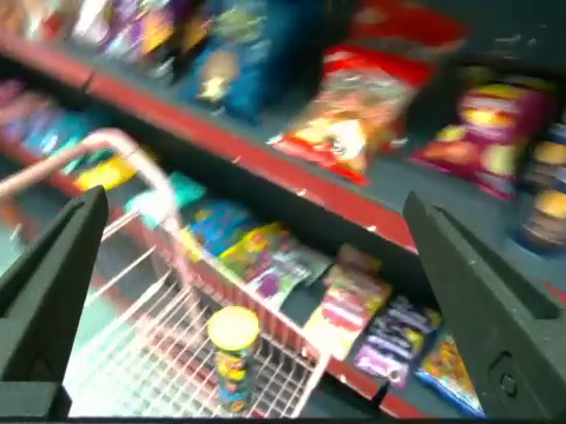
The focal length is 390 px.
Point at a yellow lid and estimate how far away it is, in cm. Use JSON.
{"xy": [234, 329], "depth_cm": 55.1}
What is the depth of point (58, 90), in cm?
149.6
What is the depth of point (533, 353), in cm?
7.1
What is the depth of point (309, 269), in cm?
101.6
